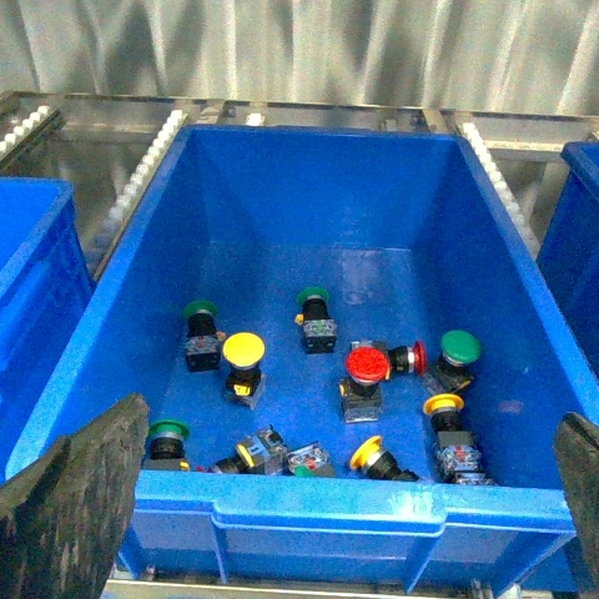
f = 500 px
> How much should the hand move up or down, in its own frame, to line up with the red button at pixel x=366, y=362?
You'd move 20.9 cm down.
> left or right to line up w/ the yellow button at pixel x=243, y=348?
From what I can see, left.
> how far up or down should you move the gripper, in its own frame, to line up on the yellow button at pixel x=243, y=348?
Shift 20.3 cm down.
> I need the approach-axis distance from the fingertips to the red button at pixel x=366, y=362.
I'd say 30.1 cm.
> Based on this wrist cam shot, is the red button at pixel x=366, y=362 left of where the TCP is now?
No
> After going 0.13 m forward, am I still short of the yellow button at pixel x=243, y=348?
Yes
